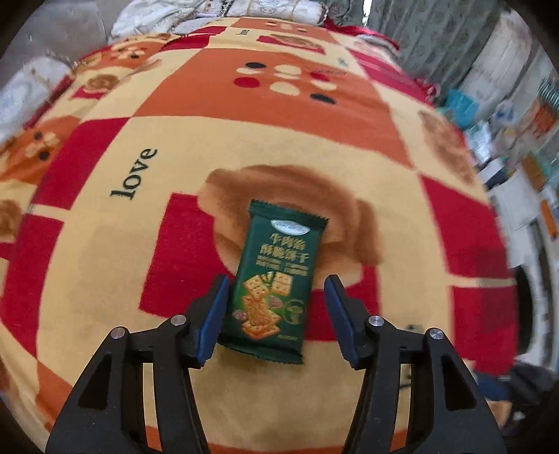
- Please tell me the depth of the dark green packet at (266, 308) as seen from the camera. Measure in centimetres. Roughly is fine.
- ~11 cm
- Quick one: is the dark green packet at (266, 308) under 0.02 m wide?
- nope
